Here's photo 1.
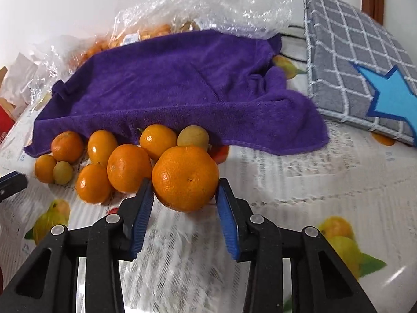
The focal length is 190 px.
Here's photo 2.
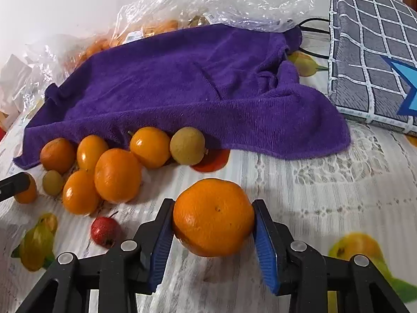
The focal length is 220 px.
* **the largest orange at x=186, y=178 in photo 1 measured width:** 0.04 m
